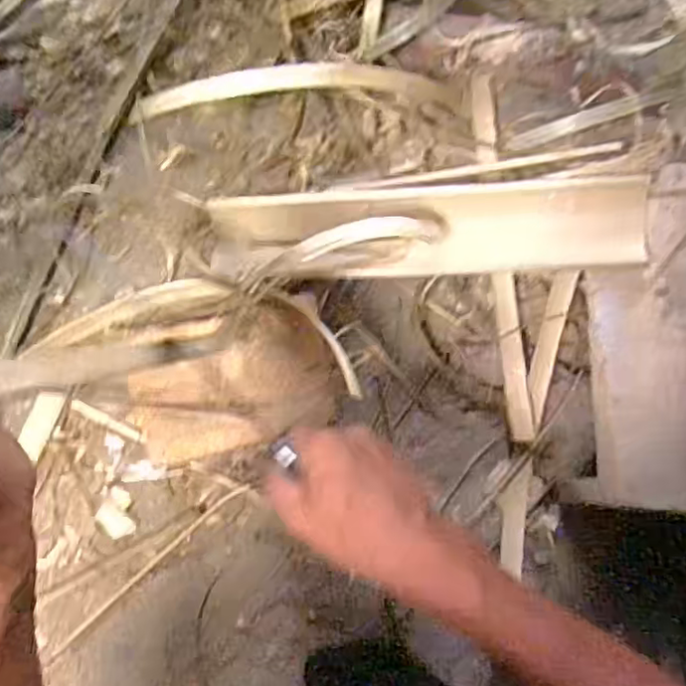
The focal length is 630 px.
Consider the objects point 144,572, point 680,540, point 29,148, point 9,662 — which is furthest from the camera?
point 29,148

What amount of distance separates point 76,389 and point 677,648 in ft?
1.689

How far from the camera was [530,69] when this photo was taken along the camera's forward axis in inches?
23.60

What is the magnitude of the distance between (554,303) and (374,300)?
0.508 feet

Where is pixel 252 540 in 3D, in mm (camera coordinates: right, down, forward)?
(-78, 168, 524)

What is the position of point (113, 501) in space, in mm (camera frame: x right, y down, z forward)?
(-195, 135, 522)

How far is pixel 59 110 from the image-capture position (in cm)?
57.8

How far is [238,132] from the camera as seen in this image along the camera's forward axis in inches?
23.57

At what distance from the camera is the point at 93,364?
0.536 m

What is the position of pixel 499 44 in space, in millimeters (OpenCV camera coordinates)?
(138, -264, 573)

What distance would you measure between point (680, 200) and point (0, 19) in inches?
24.63

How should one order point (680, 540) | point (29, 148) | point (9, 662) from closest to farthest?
point (9, 662) → point (680, 540) → point (29, 148)

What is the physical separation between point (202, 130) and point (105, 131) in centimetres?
8.7

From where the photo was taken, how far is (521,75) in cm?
60.5

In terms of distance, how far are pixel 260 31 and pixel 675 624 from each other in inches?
23.95

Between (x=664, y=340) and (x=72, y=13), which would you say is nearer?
(x=664, y=340)

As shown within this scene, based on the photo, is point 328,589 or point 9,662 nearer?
point 9,662

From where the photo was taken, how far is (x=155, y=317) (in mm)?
550

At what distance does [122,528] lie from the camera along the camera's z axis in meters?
0.517

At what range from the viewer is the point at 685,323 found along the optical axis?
493 mm

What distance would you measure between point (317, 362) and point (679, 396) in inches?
10.82

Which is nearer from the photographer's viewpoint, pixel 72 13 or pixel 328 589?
pixel 328 589

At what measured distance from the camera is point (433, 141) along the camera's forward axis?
607 millimetres
